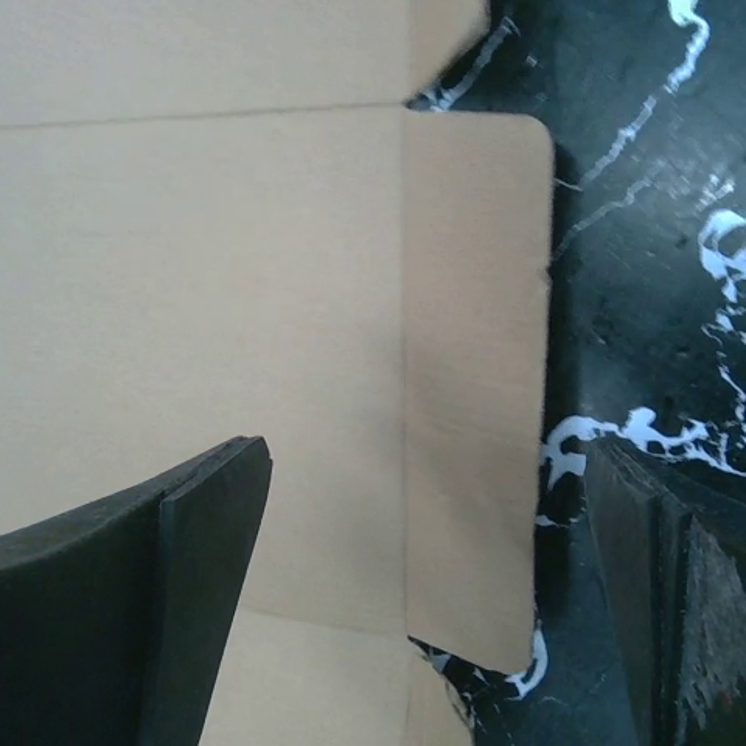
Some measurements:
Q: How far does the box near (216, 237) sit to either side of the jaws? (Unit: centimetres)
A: 7.4 left
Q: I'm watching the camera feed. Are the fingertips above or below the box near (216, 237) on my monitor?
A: below
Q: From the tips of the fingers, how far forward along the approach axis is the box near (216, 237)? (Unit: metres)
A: 0.093
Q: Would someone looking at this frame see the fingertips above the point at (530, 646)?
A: yes
